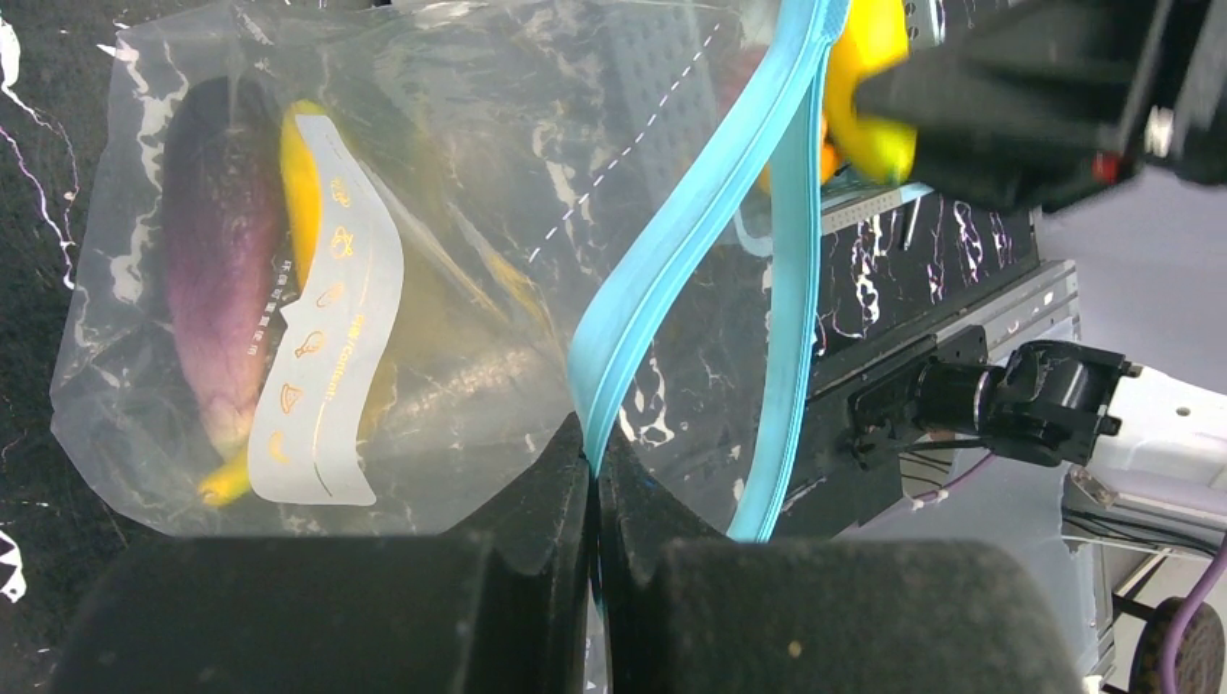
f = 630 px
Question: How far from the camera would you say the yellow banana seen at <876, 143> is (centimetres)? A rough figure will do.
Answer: 23

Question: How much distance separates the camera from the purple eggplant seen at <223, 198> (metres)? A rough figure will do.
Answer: 0.28

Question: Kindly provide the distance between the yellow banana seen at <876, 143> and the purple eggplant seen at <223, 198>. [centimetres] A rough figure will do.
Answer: 28

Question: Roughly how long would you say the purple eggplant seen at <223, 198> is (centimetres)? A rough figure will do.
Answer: 17

